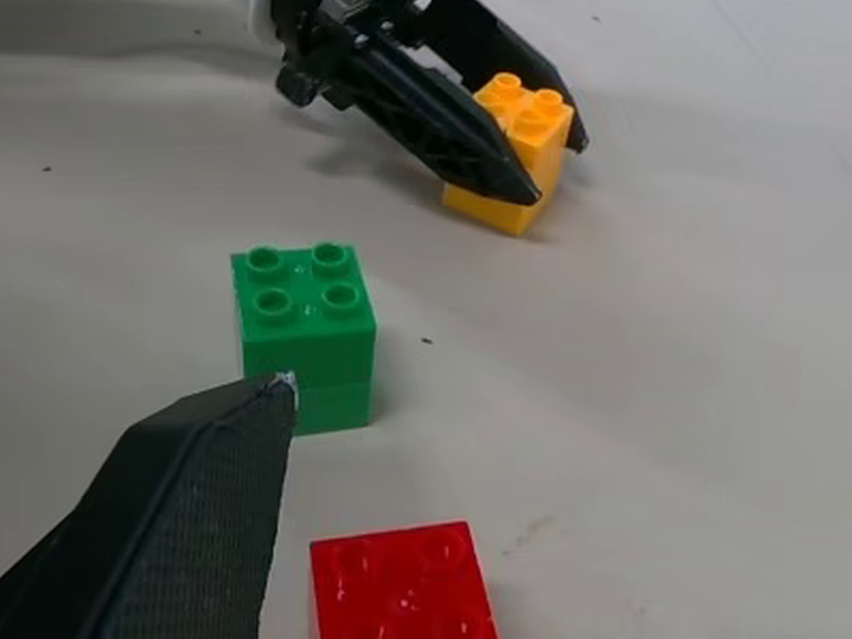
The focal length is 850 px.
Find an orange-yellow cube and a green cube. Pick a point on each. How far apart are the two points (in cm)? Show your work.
Orange-yellow cube: at (532, 116), depth ≈ 28.2 cm
Green cube: at (306, 313), depth ≈ 20.8 cm
Offset across the image ≈ 8.7 cm
Depth offset = 28.2 - 20.8 = 7.4 cm
Total distance = sqrt(offset across the image^2 + depth offset^2) = sqrt(8.7^2 + 7.4^2) = 11.4 cm
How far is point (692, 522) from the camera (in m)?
0.227
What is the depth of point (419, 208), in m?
0.296
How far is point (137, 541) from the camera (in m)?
0.064
